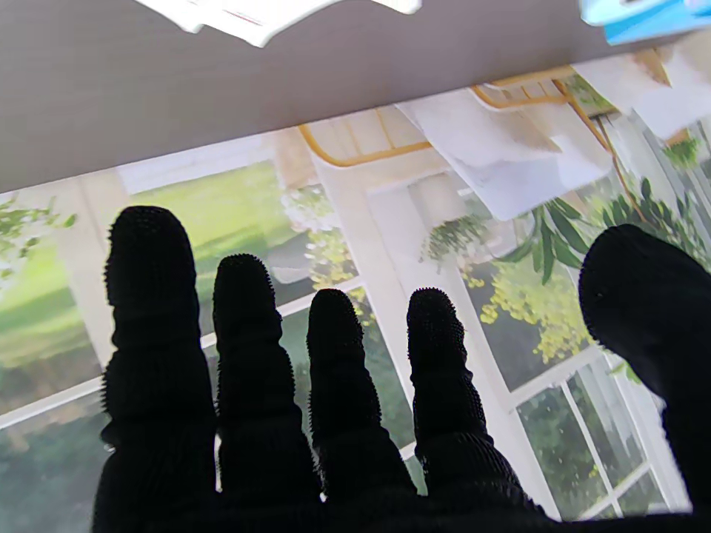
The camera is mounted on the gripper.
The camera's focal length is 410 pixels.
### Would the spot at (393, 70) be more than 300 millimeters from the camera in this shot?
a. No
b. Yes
b. Yes

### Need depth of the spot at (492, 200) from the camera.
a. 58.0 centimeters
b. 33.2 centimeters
a. 58.0 centimeters

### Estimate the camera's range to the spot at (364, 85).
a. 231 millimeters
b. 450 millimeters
b. 450 millimeters

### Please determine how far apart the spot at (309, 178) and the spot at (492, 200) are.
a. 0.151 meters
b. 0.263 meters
b. 0.263 meters

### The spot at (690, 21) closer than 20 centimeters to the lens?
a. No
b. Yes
a. No

